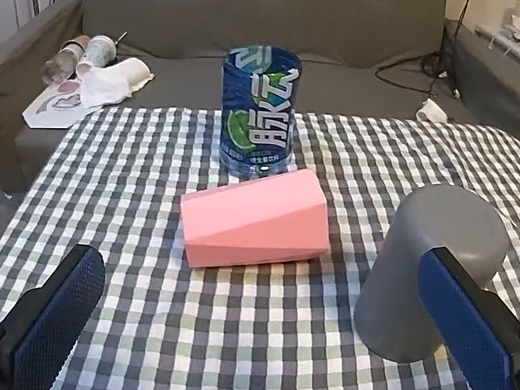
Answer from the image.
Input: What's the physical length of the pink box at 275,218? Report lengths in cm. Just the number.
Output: 9
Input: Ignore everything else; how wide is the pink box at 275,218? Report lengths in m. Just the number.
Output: 0.06
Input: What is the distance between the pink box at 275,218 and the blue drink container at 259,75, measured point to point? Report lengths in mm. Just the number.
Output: 113
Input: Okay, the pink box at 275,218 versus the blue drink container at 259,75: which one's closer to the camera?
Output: pink box
